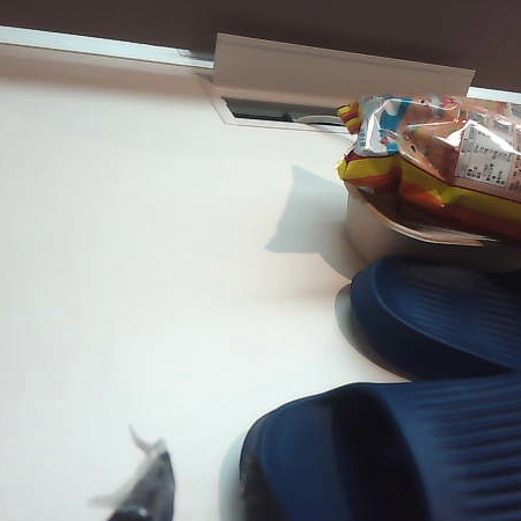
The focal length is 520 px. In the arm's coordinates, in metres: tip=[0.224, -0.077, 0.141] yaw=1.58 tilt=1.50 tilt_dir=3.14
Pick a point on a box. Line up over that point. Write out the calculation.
Box: pixel (422, 243)
Spot straight below the gripper: below the picture
Error right in the picture ≈ 0.125 m
Error up in the picture ≈ 0.231 m
Picture right, in the arm's axes = (cos(yaw), sin(yaw)) = (cos(1.58), sin(1.58)) = (-0.009, 1.000)
Picture up, in the arm's axes = (-sin(yaw), cos(yaw)) = (-1.000, -0.009)
Move = error right · picture right + error up · picture up = 0.125 · (-0.009, 1.000) + 0.231 · (-1.000, -0.009) = (-0.232, 0.123) m
New position = tip + move = (0.224, -0.077) + (-0.232, 0.123) = (-0.008, 0.046) m
Length of the move = √((-0.232)² + 0.123²) = 0.263 m
Lined up already (within 0.02 m)? 0.263 ≥ 0.02, so no
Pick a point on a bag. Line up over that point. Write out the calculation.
Bag: pixel (474, 169)
Spot straight below the gripper: below the picture
Error right in the picture ≈ 0.143 m
Error up in the picture ≈ 0.243 m
Picture right, in the arm's axes = (cos(yaw), sin(yaw)) = (cos(1.58), sin(1.58)) = (-0.009, 1.000)
Picture up, in the arm's axes = (-sin(yaw), cos(yaw)) = (-1.000, -0.009)
Move = error right · picture right + error up · picture up = 0.143 · (-0.009, 1.000) + 0.243 · (-1.000, -0.009) = (-0.244, 0.141) m
New position = tip + move = (0.224, -0.077) + (-0.244, 0.141) = (-0.020, 0.064) m
Length of the move = √((-0.244)² + 0.141²) = 0.282 m
Lined up already (within 0.02 m)? 0.282 ≥ 0.02, so no
